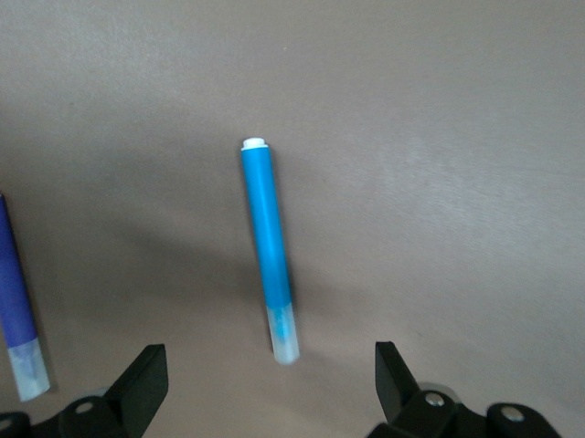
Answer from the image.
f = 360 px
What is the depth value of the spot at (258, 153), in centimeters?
18.4 centimeters
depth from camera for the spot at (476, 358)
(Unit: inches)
8.3 inches
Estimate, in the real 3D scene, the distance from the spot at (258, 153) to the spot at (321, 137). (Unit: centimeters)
3.7 centimeters
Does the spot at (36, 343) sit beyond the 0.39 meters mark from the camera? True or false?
False
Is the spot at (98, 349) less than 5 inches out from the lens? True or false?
False
